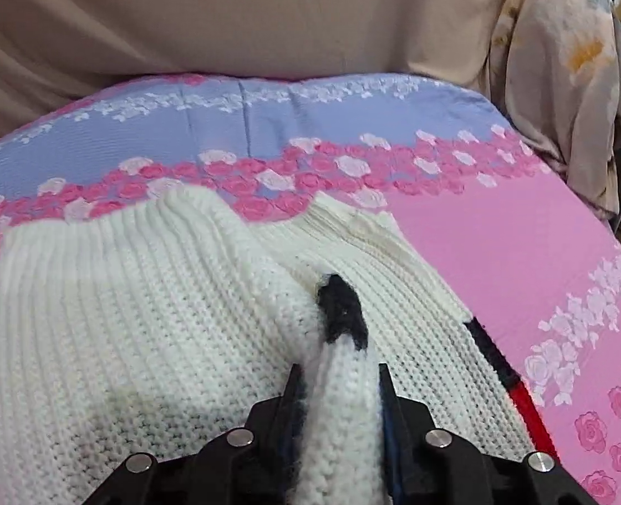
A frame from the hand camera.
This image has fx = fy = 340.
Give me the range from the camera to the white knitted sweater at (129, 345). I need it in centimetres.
14.7
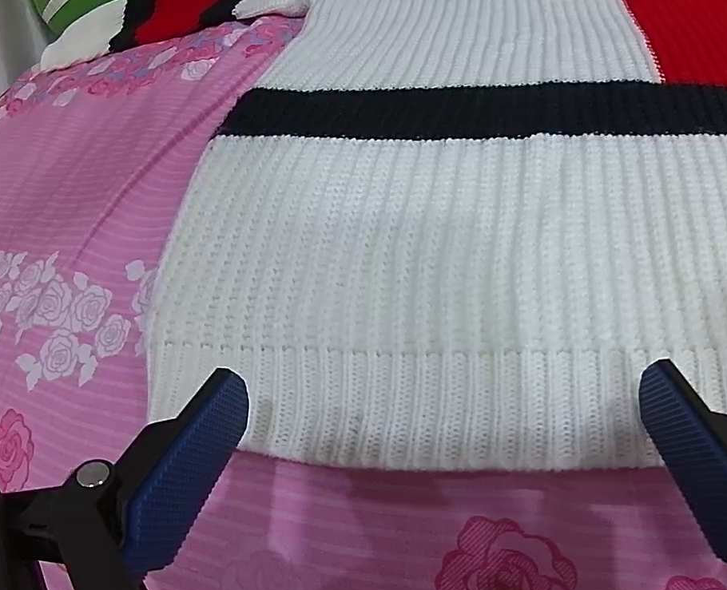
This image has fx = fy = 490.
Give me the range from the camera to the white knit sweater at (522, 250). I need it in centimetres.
16.1
